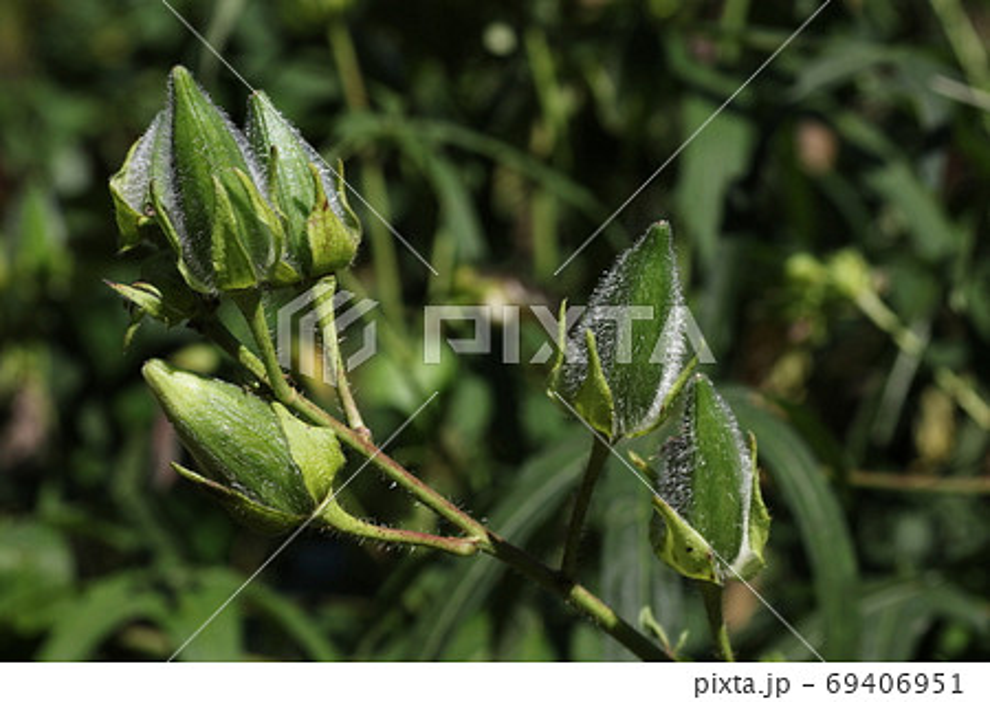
What depth would a depth sensor at the camera report for the green stem located at (432,496) (centimeters)? -> 26.2cm
